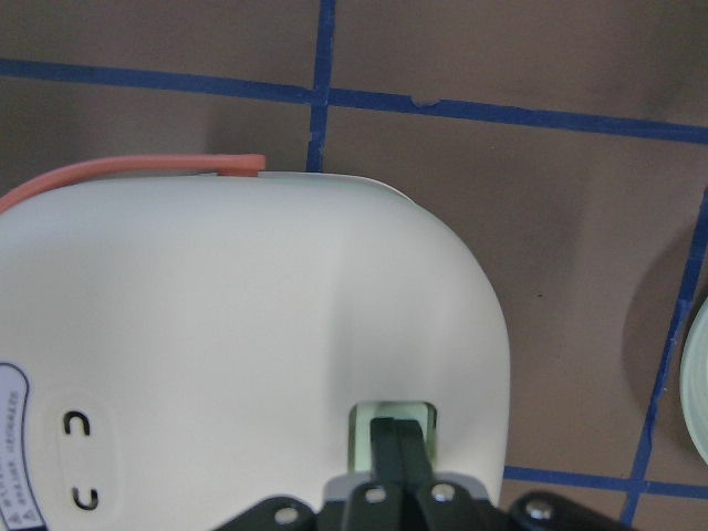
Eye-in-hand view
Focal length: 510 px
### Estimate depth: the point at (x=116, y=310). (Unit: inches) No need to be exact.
~6 inches.

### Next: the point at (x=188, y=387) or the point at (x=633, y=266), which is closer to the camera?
The point at (x=188, y=387).

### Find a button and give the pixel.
(x=361, y=440)

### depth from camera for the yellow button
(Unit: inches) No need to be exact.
Not in this picture.

